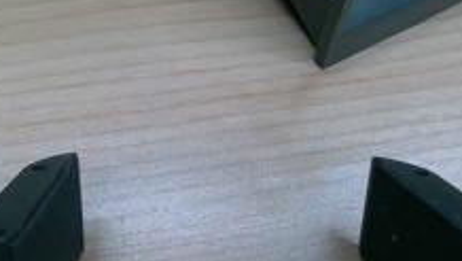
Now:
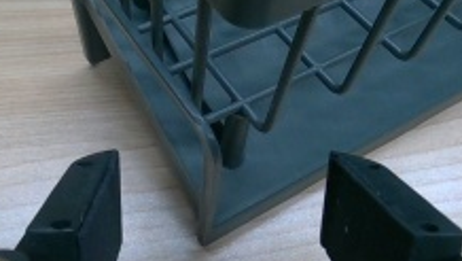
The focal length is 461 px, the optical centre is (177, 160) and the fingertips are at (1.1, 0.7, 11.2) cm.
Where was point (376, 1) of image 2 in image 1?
out of view
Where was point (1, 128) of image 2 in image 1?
out of view
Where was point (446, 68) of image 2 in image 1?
out of view
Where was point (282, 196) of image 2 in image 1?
[417, 10]
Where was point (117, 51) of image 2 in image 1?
out of view
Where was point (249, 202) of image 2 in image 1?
[385, 8]
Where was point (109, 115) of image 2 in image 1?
out of view
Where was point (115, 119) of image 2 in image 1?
out of view
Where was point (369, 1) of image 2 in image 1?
out of view
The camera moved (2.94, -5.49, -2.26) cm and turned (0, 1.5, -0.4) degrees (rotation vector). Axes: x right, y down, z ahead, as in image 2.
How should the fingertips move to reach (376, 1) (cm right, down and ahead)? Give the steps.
Same point in image 1: out of view, so can't triangulate
Estimated depth: about 17.8 cm
Right of the camera = (x - centre x) * depth / focal length = (376 - 177) * 17.8 / 461 = 7.7 cm
Down from the camera = (y - centre y) * depth / focal length = (1 - 160) * 17.8 / 461 = -6.1 cm
Offset = (right, down, depth) - fingertips = (7.7, -6.1, 17.8) - (1.1, 0.7, 11.2) = (6.6, -6.8, 6.6) cm
Would closing now pinch that exact spot? no
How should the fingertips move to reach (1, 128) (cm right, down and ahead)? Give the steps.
Same point in image 1: out of view, so can't triangulate
Estimated depth: about 17.6 cm
Right of the camera = (x - centre x) * depth / focal length = (1 - 177) * 17.6 / 461 = -6.7 cm
Down from the camera = (y - centre y) * depth / focal length = (128 - 160) * 17.6 / 461 = -1.2 cm
Offset = (right, down, depth) - fingertips = (-6.7, -1.2, 17.6) - (1.1, 0.7, 11.2) = (-7.8, -1.9, 6.4) cm
Would closing now pinch that exact spot? no
